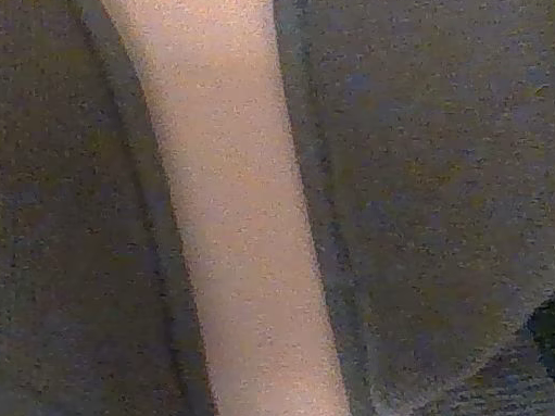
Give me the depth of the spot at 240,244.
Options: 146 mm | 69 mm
146 mm
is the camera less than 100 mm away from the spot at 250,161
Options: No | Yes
No
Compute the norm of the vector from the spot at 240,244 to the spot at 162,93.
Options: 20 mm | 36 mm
36 mm
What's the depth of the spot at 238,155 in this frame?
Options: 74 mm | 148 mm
148 mm
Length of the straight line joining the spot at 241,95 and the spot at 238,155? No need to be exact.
13 mm
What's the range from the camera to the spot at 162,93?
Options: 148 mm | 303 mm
148 mm
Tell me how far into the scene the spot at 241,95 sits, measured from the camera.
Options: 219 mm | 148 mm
148 mm
